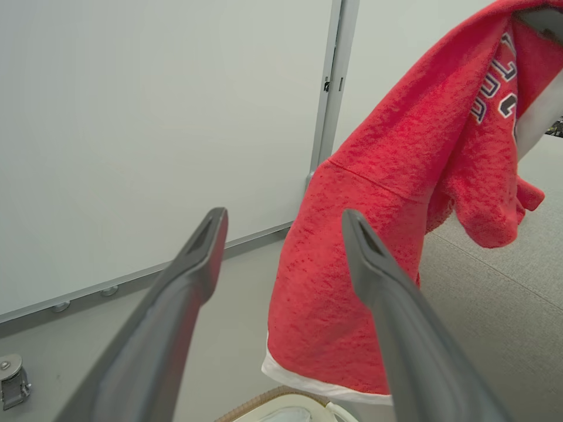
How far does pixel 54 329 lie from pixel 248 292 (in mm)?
426

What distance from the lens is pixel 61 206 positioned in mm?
492

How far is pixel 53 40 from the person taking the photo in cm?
38.1

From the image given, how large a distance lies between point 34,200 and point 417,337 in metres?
0.60

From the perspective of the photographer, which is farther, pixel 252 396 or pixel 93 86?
pixel 252 396

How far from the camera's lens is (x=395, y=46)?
2.553ft

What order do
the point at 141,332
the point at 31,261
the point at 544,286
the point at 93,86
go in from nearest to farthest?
the point at 141,332, the point at 544,286, the point at 93,86, the point at 31,261

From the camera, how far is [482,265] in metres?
0.40

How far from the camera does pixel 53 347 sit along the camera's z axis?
1.820ft

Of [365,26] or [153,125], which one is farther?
[365,26]

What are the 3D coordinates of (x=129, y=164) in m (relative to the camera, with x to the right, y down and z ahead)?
(-0.286, -0.088, 0.528)

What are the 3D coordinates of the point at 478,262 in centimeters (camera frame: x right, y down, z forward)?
(28.0, 7.4, 40.6)

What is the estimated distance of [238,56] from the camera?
0.55m

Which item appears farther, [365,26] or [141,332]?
[365,26]

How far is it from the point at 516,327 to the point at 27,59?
29.90 inches

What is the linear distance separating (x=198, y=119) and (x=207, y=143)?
5.6 centimetres

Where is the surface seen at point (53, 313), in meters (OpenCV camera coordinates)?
(-0.510, 0.230, 0.617)

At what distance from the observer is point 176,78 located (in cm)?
50.5

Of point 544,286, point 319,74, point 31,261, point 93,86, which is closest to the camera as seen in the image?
point 544,286

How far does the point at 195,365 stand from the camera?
1.836ft

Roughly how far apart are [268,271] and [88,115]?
55.4 cm

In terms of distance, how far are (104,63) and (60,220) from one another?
0.950ft

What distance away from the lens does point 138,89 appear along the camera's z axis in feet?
1.56
